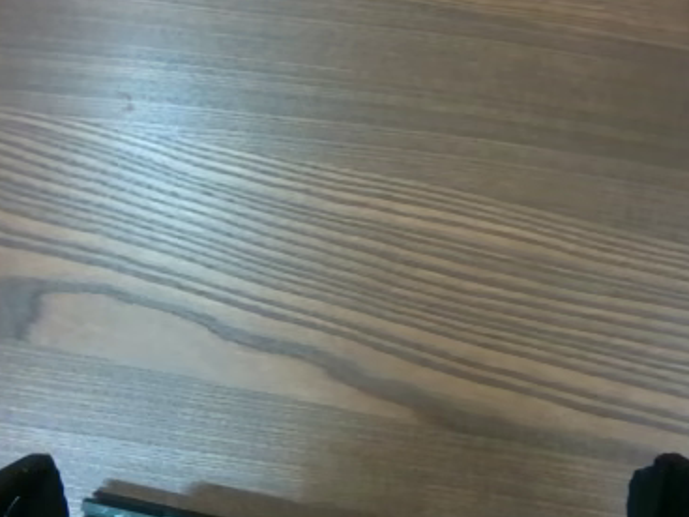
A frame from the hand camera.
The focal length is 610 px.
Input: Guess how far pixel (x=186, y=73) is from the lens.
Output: 40.7 cm
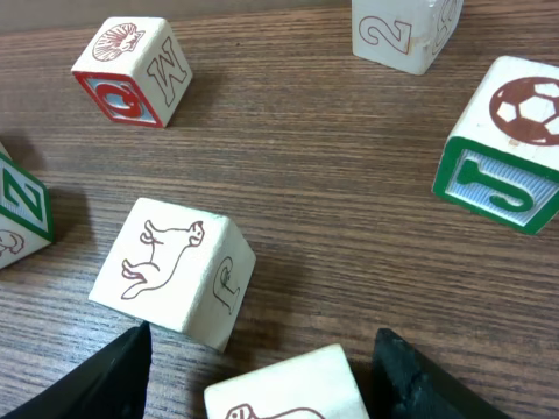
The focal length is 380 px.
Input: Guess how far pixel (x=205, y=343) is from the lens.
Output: 9.7 cm
